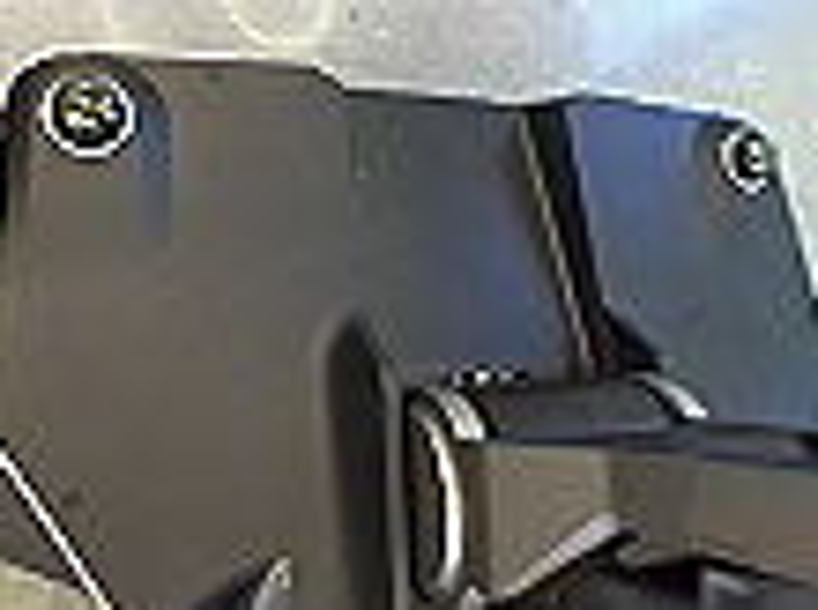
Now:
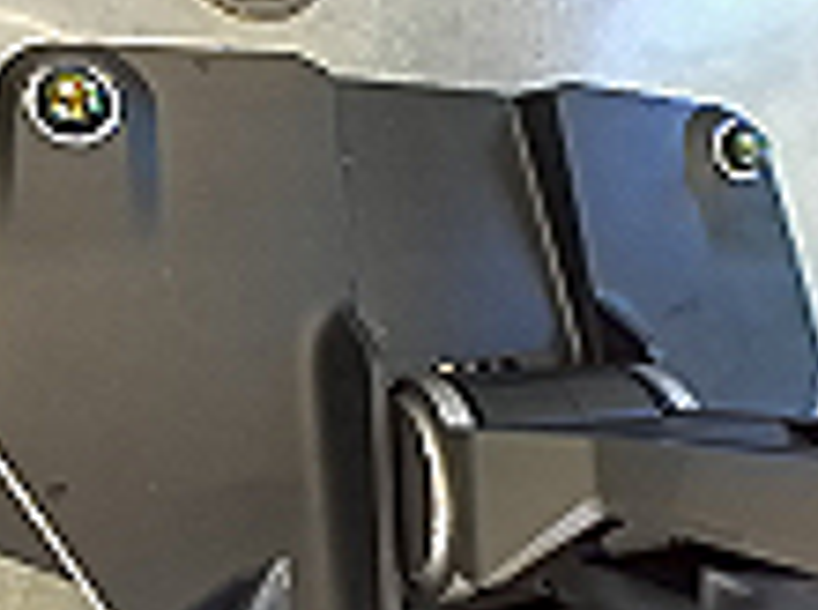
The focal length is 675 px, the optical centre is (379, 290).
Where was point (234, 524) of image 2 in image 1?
[247, 533]
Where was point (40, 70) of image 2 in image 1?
[55, 84]
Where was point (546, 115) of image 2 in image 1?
[554, 122]
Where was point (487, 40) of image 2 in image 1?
[494, 46]
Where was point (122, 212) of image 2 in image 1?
[136, 223]
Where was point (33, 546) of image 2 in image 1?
[41, 549]
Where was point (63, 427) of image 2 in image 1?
[78, 437]
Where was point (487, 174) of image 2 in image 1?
[495, 183]
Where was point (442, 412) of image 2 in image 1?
[457, 427]
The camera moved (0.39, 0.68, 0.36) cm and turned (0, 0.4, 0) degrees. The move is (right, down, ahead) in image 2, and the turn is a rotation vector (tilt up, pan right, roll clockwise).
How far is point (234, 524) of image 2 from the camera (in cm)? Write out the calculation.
In image 1: (247, 533)
Lens distortion: small
With the camera's turn undone = (247, 533) rotated by (0, -0.4, 0) degrees = (242, 533)
Shift in y = 533 − 524 = 9 px, too small to triangulate
Estimated depth ≈ 38.9 cm
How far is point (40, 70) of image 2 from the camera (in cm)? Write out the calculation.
In image 1: (55, 84)
Lens distortion: small
With the camera's turn undone = (55, 84) rotated by (0, -0.4, 0) degrees = (49, 83)
Shift in y = 83 − 70 = 13 px
Pixels from centre = 83 − 290 = -207 px
Depth = (focal length × move down − pixels from centre × move ahead) / shift = (675 × 0.68 − (-207) × 0.36) / 13 = (459 − (-74.52)) / 13 = 533.52 / 13 = 41.0 cm
